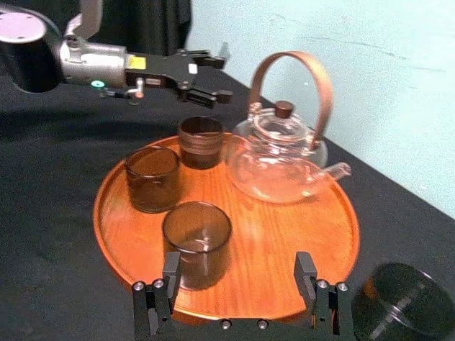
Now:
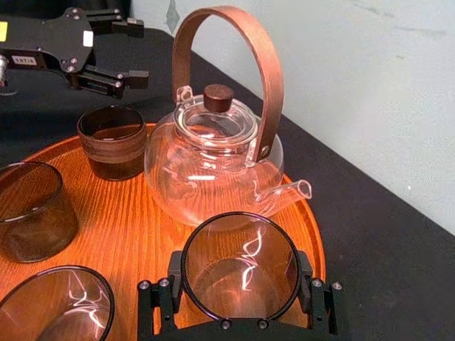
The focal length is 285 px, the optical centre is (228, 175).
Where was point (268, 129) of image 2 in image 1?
[320, 129]
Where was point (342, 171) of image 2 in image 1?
[368, 174]
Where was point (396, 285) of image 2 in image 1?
[411, 249]
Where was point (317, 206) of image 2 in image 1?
[349, 195]
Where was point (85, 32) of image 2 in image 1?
[190, 64]
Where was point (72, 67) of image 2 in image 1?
[185, 86]
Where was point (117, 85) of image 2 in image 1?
[212, 99]
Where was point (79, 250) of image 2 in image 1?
hidden
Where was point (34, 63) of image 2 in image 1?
[159, 83]
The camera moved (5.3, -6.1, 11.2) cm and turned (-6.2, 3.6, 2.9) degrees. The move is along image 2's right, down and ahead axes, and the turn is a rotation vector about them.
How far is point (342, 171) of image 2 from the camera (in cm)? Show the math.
In image 1: (368, 174)
Lens distortion: small
Corrected for the turn = (368, 174) rotated by (6.2, -3.6, -2.9) degrees = (346, 137)
Shift in y = 137 - 171 = -34 px
Pixels from centre = 137 - 175 = -38 px
Depth = (focal length * move down - pixels from centre * move ahead) / shift = (285 * (-6.1) - (-38) * 11.2) / (-34) = (-1738.5 - (-425.6)) / (-34) = -1312.9 / (-34) = 38.6 cm
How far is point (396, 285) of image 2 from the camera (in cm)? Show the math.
In image 1: (411, 249)
Lens distortion: small
Corrected for the turn = (411, 249) rotated by (6.2, -3.6, -2.9) degrees = (386, 206)
Shift in y = 206 - 285 = -79 px
Pixels from centre = 206 - 175 = 31 px
Depth = (focal length * move down - pixels from centre * move ahead) / shift = (285 * (-6.1) - 31 * 11.2) / (-79) = (-1738.5 - 347.2) / (-79) = -2085.7 / (-79) = 26.4 cm
